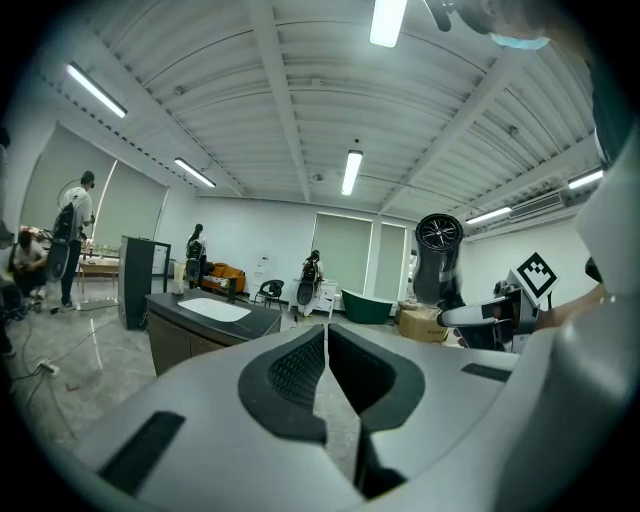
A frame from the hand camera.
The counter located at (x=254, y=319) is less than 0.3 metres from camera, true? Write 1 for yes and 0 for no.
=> 0
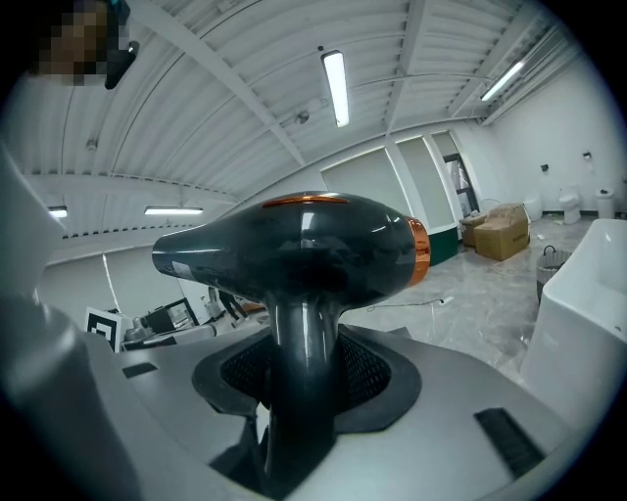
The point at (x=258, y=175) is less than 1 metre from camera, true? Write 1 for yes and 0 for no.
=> 0
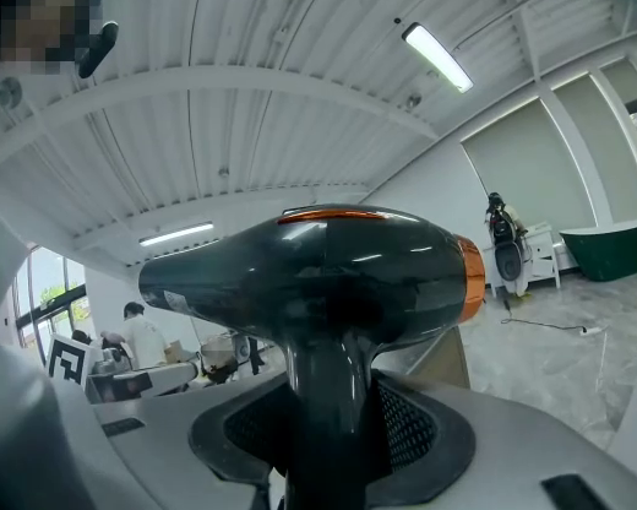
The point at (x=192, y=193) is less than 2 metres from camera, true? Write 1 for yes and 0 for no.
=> 0
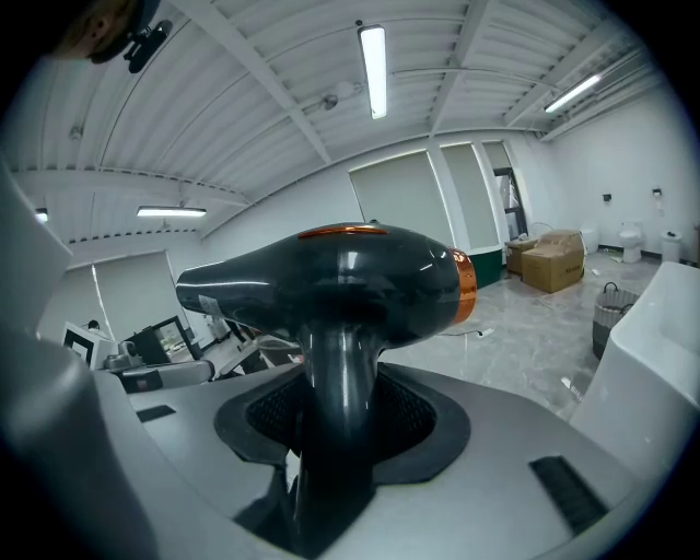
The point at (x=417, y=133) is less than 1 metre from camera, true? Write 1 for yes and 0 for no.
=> 0
